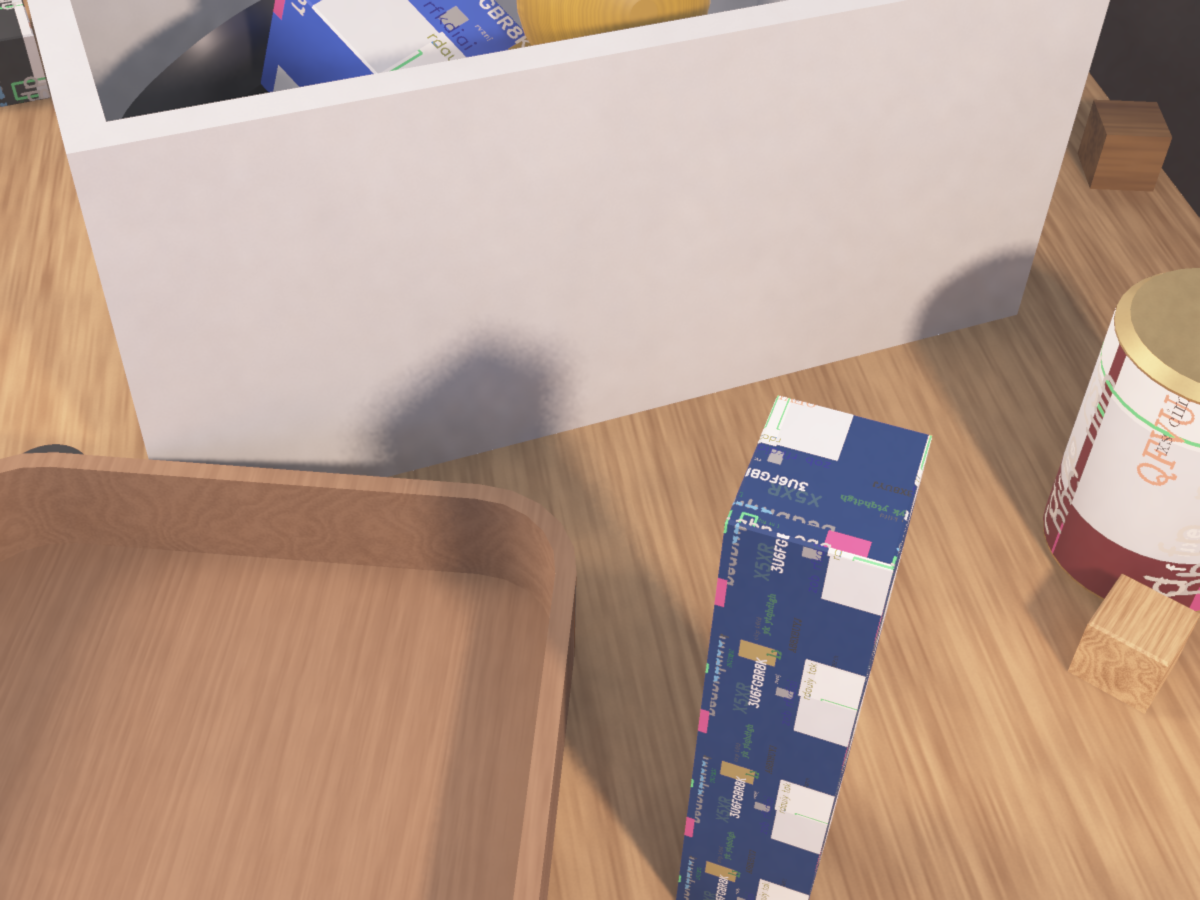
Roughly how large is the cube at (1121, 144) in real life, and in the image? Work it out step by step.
True size ≈ 4.3 cm
Opposite edges: (1080, 143), (1168, 147)
Size in pixels = √((1168 − 1080)² + (147 − 143)²) = 88 px
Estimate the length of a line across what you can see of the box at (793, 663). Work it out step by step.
True size ≈ 3.9 cm
Opposite edges: (709, 642), (867, 683)
Size in pixels = √((867 − 709)² + (683 − 642)²) = 163 px
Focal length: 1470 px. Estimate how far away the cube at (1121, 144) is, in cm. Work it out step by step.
Depth = focal length × true size / size in pixels = 1470 × 4.3 / 88 = 71.8 cm
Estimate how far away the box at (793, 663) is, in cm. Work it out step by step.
Depth = focal length × true size / size in pixels = 1470 × 3.9 / 163 = 35.2 cm
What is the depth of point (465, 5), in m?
0.577
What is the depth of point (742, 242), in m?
0.571
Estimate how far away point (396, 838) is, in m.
0.468
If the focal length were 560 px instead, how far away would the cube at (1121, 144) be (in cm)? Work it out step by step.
Depth = focal length × true size / size in pixels = 560 × 4.3 / 88 = 27.4 cm
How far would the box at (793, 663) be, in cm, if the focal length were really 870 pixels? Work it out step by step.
Depth = focal length × true size / size in pixels = 870 × 3.9 / 163 = 20.8 cm
